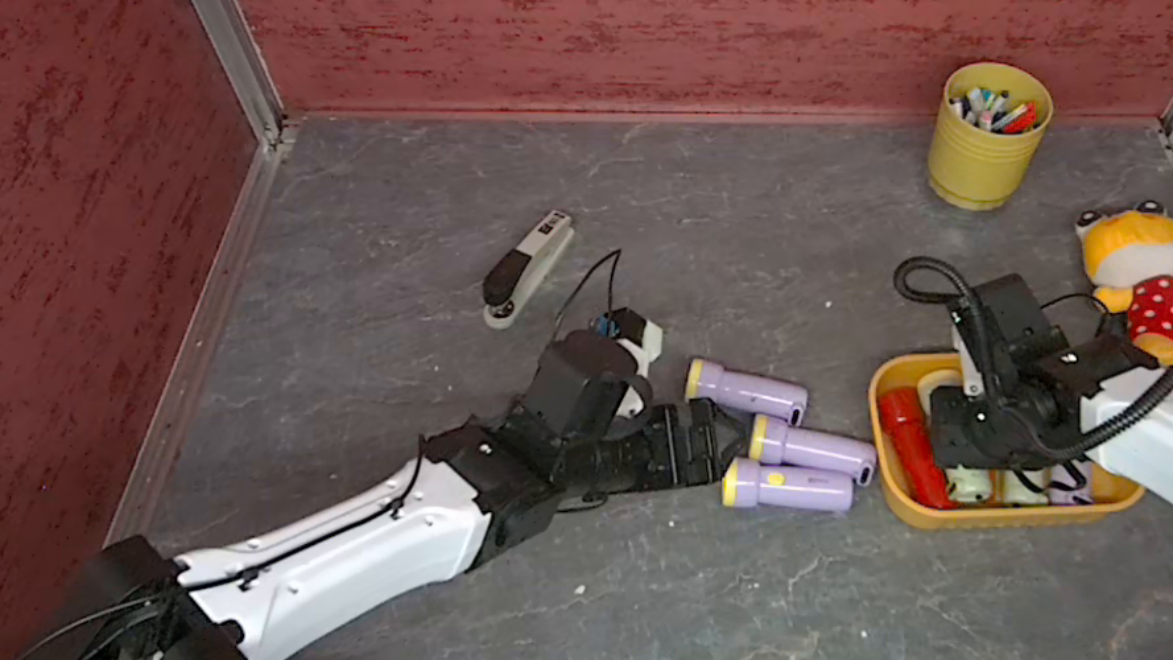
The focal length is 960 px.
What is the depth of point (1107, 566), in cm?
88.2
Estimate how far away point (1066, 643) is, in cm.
83.8
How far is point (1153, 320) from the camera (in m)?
0.985
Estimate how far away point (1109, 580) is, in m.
0.873
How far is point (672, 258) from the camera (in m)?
1.102
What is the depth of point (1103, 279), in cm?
104.2
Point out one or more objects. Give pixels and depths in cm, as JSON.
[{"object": "grey white stapler", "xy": [546, 243], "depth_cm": 105.9}, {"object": "yellow-green pen cup", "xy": [988, 126], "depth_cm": 105.1}]
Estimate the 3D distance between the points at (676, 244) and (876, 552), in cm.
40.5
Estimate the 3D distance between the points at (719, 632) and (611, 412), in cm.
28.5
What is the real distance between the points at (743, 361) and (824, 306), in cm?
11.4
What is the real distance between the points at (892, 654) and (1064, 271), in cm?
48.4
